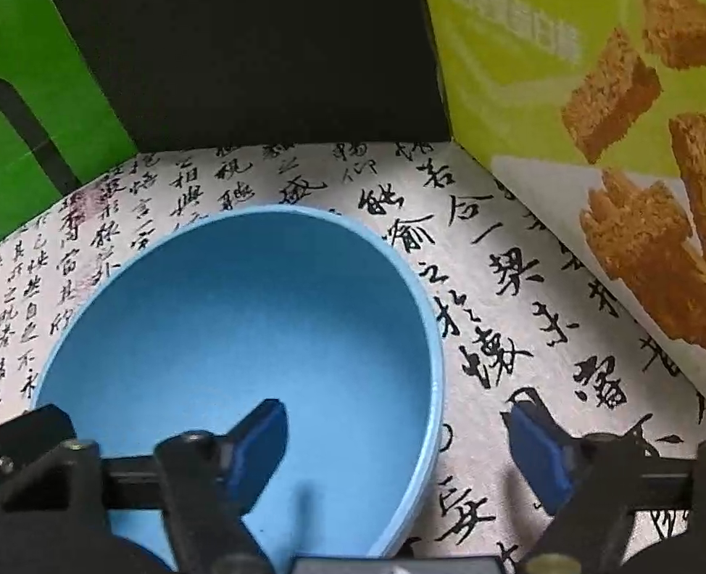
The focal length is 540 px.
What's the 3D distance the point at (609, 524) to the point at (517, 202)? Tell me briefly. Close to 21.3 cm.
Is it the point at (67, 38) or the point at (612, 523) that's closer to the camera? Tell me briefly. That's the point at (612, 523).
Give me the difference in range between the point at (517, 202) and the point at (609, 524), the first being farther. Tell me briefly. It's 19.4 cm farther away.
delta depth the point at (346, 429) vs the point at (667, 263)? Tell me briefly. The point at (346, 429) is farther by 4.6 cm.
For this image, determine the depth of the point at (212, 175). Tell me briefly. The camera is 35.1 cm from the point at (212, 175).
Find the real distance, not the image one, between the point at (612, 523) and the point at (67, 38). Tell me briefly. They're about 41.9 cm apart.
